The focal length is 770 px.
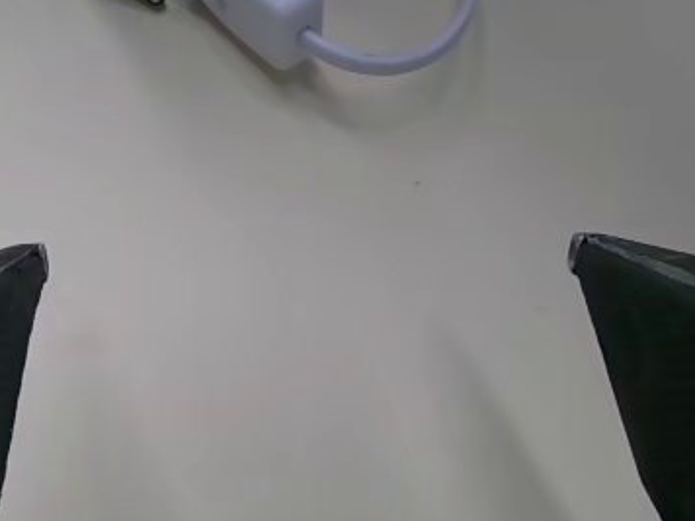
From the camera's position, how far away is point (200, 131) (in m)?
0.200

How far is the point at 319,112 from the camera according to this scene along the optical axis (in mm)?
211

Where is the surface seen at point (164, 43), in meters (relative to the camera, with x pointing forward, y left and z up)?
(0.205, 0.050, 0.060)

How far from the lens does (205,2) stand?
19.7 centimetres

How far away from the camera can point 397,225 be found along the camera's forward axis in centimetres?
20.5

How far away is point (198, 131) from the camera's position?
0.200m

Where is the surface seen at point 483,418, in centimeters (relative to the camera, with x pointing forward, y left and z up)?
(18.6, -3.0, -3.6)

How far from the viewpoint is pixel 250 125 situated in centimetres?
20.4

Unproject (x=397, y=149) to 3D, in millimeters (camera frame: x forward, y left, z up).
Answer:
(213, -13, 30)

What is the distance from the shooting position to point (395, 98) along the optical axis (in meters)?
0.218

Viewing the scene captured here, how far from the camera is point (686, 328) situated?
83 millimetres

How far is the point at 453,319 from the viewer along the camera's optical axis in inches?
7.74
